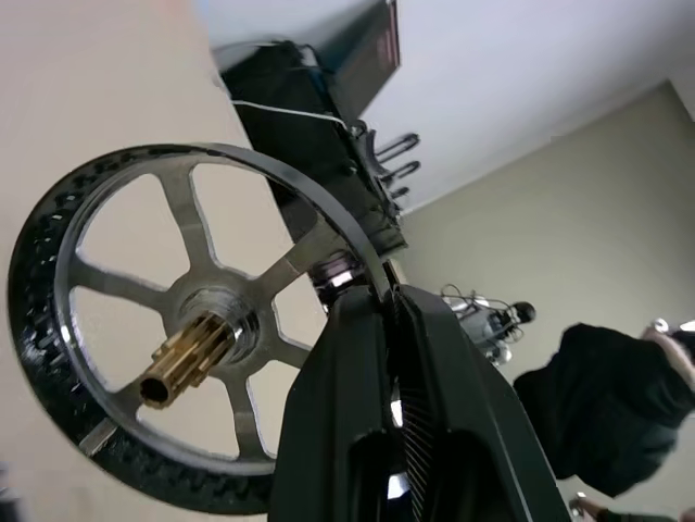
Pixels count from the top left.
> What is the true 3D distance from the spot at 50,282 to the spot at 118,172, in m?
0.038 m
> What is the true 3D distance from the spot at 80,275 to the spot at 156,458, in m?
0.054 m
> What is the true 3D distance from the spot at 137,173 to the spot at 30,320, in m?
0.050 m
